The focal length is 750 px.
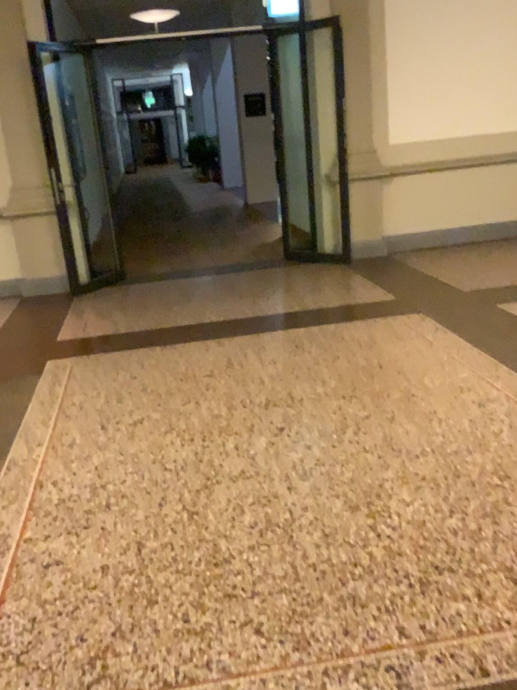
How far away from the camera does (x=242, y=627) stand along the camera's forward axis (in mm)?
2240

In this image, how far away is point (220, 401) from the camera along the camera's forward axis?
4.12 meters

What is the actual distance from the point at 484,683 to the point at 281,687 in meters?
0.53

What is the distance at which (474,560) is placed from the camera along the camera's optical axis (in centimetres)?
247

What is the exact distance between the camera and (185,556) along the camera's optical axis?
8.68ft

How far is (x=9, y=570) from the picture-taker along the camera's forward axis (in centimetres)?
266

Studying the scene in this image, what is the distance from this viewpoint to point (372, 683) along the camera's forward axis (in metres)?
1.97

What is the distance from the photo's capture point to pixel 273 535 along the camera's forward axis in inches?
107

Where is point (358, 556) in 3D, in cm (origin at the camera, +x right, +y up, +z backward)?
(34, -72, -255)

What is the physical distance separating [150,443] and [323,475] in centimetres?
93

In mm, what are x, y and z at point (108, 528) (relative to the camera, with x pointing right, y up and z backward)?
(-584, -711, -2894)

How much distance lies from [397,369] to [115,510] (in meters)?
2.03

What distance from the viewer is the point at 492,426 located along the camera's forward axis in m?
3.53

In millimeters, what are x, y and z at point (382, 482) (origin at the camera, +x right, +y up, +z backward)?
(509, -562, -3070)

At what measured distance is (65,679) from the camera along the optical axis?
208 cm
